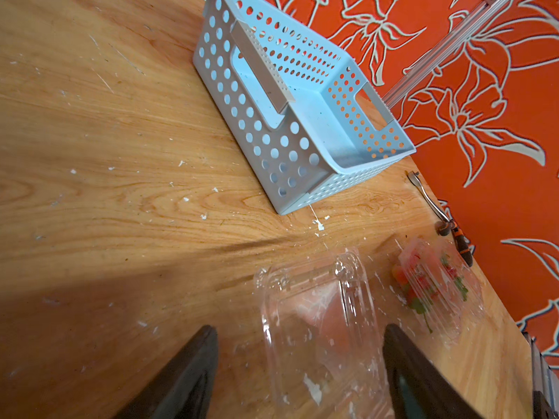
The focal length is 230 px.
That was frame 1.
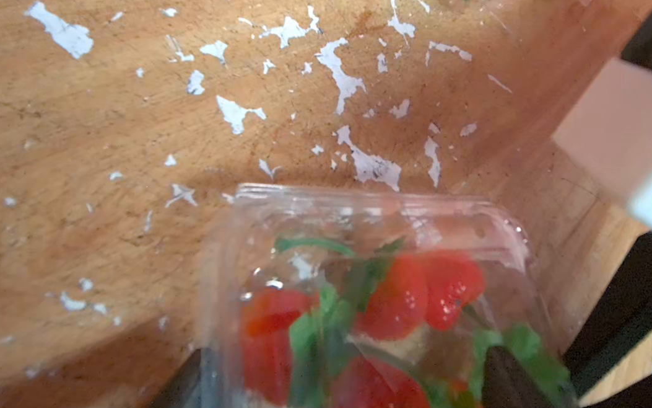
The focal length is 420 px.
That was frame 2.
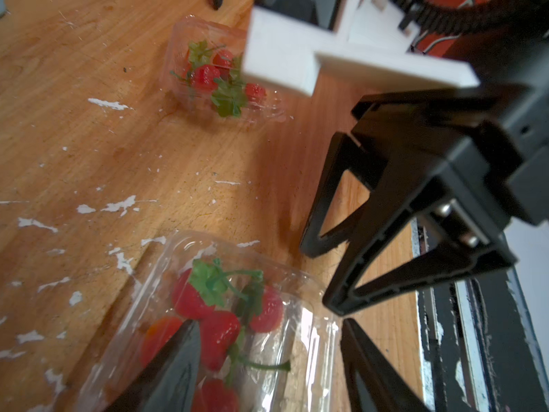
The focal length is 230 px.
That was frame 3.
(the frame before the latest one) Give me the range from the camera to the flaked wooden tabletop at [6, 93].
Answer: around 0.109 metres
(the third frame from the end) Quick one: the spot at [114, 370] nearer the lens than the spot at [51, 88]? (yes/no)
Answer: yes
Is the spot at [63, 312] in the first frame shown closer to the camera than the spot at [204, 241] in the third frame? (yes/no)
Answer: yes
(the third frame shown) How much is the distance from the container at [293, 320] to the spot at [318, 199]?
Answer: around 0.078 metres
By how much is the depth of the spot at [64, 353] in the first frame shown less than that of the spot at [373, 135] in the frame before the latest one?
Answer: 0.049 metres
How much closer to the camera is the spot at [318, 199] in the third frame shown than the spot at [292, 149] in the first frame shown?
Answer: 0.037 metres
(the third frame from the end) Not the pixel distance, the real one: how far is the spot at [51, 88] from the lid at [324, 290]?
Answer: around 0.246 metres
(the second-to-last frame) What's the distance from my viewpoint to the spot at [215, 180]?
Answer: around 0.129 metres
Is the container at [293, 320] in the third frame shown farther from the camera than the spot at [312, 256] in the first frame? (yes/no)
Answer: no
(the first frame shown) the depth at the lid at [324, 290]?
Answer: around 0.219 metres
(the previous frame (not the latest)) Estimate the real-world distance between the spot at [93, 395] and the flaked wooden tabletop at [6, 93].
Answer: around 0.073 metres
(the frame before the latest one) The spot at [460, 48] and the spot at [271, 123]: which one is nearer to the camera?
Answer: the spot at [271, 123]
